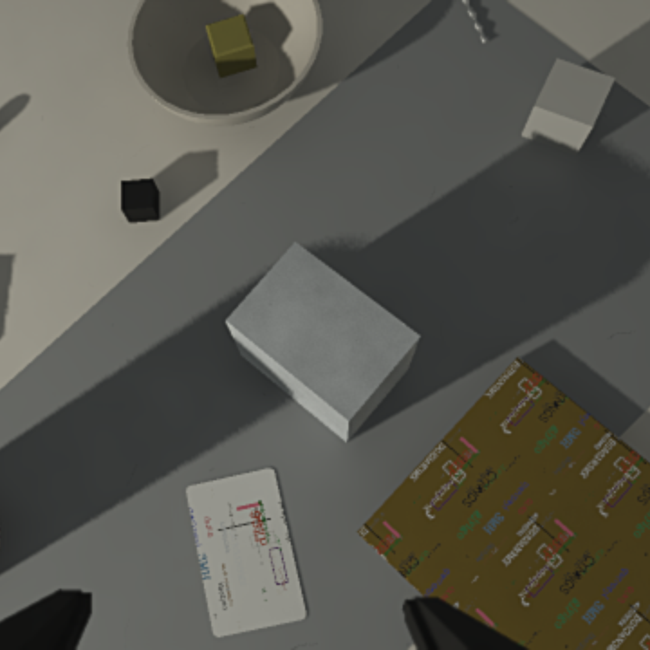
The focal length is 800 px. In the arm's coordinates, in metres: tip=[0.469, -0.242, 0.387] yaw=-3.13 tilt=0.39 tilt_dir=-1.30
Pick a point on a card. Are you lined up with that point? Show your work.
Card: at (244, 553)
Spot straight below the gripper: (307, 573)
Gap right in the picture ≈ -0.036 m
Gap up in the picture ≈ 0.010 m
Picture right, in the arm's axes = (cos(yaw), sin(yaw)) = (cos(-3.13), sin(-3.13)) = (-1.000, -0.012)
Picture up, in the arm's axes = (-sin(yaw), cos(yaw)) = (0.012, -1.000)
Move = gap right × picture right + gap up × picture up = -0.036 × (-1.000, -0.012) + 0.010 × (0.012, -1.000) = (0.036, -0.010) m
Target = tip + move = (0.469, -0.242) + (0.036, -0.010) = (0.505, -0.252) m
Length of the move = √(0.036² + (-0.010)²) = 0.037 m
Lined up (within 0.02 m)? 0.037 ≥ 0.02, so no
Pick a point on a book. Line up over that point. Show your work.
Book: at (573, 537)
Spot straight below the gripper: (307, 573)
Gap right in the picture ≈ 0.143 m
Gap up in the picture ≈ 0.022 m
Picture right, in the arm's axes = (cos(yaw), sin(yaw)) = (cos(-3.13), sin(-3.13)) = (-1.000, -0.012)
Picture up, in the arm's axes = (-sin(yaw), cos(yaw)) = (0.012, -1.000)
Move = gap right × picture right + gap up × picture up = 0.143 × (-1.000, -0.012) + 0.022 × (0.012, -1.000) = (-0.143, -0.024) m
Target = tip + move = (0.469, -0.242) + (-0.143, -0.024) = (0.326, -0.266) m
Length of the move = √((-0.143)² + (-0.024)²) = 0.145 m
Lined up already (within 0.02 m)? 0.145 ≥ 0.02, so no
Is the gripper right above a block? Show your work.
Block: at (322, 340)
Spot straight below the gripper: (307, 573)
Gap right in the picture ≈ 0.011 m
Gap up in the picture ≈ 0.117 m
Picture right, in the arm's axes = (cos(yaw), sin(yaw)) = (cos(-3.13), sin(-3.13)) = (-1.000, -0.012)
Picture up, in the arm's axes = (-sin(yaw), cos(yaw)) = (0.012, -1.000)
Move = gap right × picture right + gap up × picture up = 0.011 × (-1.000, -0.012) + 0.117 × (0.012, -1.000) = (-0.010, -0.117) m
Target = tip + move = (0.469, -0.242) + (-0.010, -0.117) = (0.459, -0.359) m
Length of the move = √((-0.010)² + (-0.117)²) = 0.117 m
Lined up (within 0.02 m)? 0.117 ≥ 0.02, so no
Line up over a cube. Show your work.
Cube: at (139, 201)
Spot straight below the gripper: (307, 573)
Gap right in the picture ≈ -0.103 m
Gap up in the picture ≈ 0.226 m
Picture right, in the arm's axes = (cos(yaw), sin(yaw)) = (cos(-3.13), sin(-3.13)) = (-1.000, -0.012)
Picture up, in the arm's axes = (-sin(yaw), cos(yaw)) = (0.012, -1.000)
Move = gap right × picture right + gap up × picture up = -0.103 × (-1.000, -0.012) + 0.226 × (0.012, -1.000) = (0.106, -0.225) m
Target = tip + move = (0.469, -0.242) + (0.106, -0.225) = (0.575, -0.467) m
Length of the move = √(0.106² + (-0.225)²) = 0.249 m
Lined up already (within 0.02 m)? 0.249 ≥ 0.02, so no
